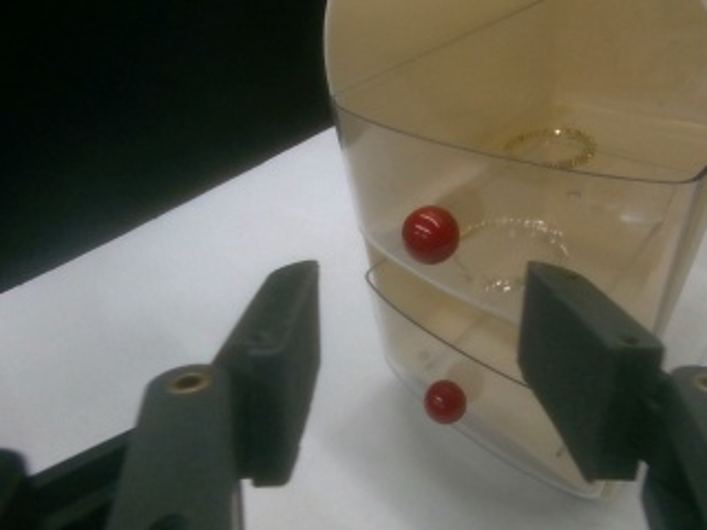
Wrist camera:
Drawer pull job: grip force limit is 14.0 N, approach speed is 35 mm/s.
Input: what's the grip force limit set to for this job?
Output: The grip force limit is 14.0 N.
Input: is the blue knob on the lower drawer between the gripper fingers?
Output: The knob on the lower drawer is red, not blue.
Input: depth check: pixel column 246, row 213 vs pixel column 573, row 96, which is farther
Output: pixel column 246, row 213
Input: How far is pixel column 679, row 67 away from the red knobs near column 429, row 235? I need it in cm. Roughly is fine.
Output: 19
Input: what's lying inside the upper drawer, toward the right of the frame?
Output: a gold beaded ring or chain
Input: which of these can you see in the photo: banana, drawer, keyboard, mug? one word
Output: drawer
